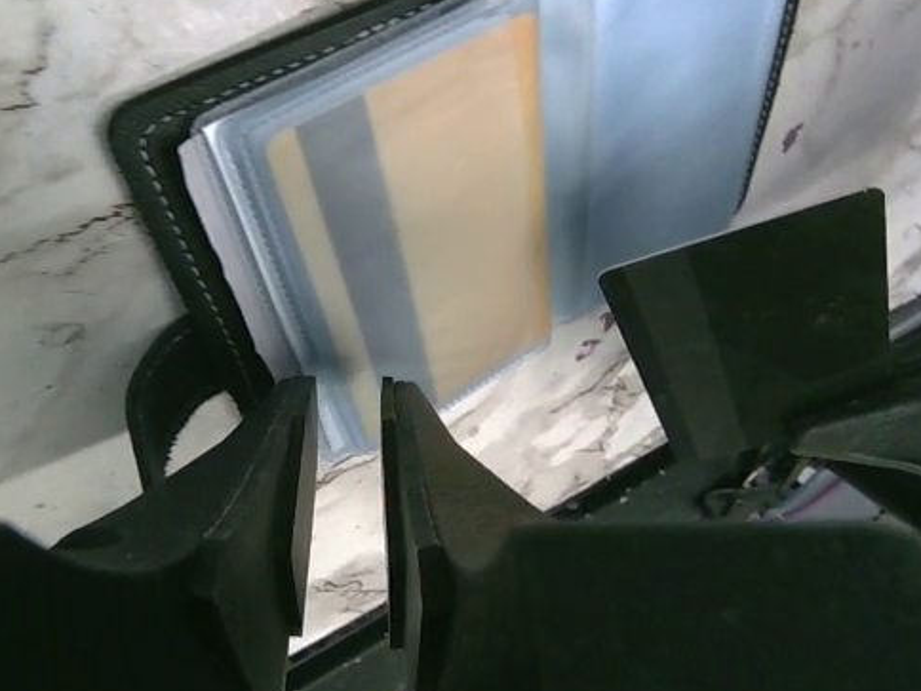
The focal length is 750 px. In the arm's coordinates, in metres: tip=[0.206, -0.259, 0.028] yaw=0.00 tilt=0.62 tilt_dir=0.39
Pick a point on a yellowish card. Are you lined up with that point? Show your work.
Yellowish card: pixel (463, 198)
Spot straight below the gripper: (330, 375)
Offset right in the image ≈ 0.030 m
Offset up in the image ≈ 0.034 m
Image right, in the arm's axes = (cos(yaw), sin(yaw)) = (cos(0.00), sin(0.00)) = (1.000, 0.000)
Image up, in the arm's axes = (-sin(yaw), cos(yaw)) = (0.000, 1.000)
Move = offset right × image right + offset up × image up = 0.030 × (1.000, 0.000) + 0.034 × (0.000, 1.000) = (0.030, 0.034) m
New position = tip + move = (0.206, -0.259) + (0.030, 0.034) = (0.236, -0.225) m
Distance to move = √(0.030² + 0.034²) = 0.045 m
Lined up (within 0.02 m)? 0.045 ≥ 0.02, so no
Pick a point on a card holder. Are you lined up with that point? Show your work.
Card holder: pixel (663, 46)
Spot straight below the gripper: (330, 375)
Offset right in the image ≈ 0.079 m
Offset up in the image ≈ 0.056 m
Image right, in the arm's axes = (cos(yaw), sin(yaw)) = (cos(0.00), sin(0.00)) = (1.000, 0.000)
Image up, in the arm's axes = (-sin(yaw), cos(yaw)) = (0.000, 1.000)
Move = offset right × image right + offset up × image up = 0.079 × (1.000, 0.000) + 0.056 × (0.000, 1.000) = (0.079, 0.056) m
New position = tip + move = (0.206, -0.259) + (0.079, 0.056) = (0.285, -0.203) m
Distance to move = √(0.079² + 0.056²) = 0.097 m
Lined up (within 0.02 m)? 0.097 ≥ 0.02, so no
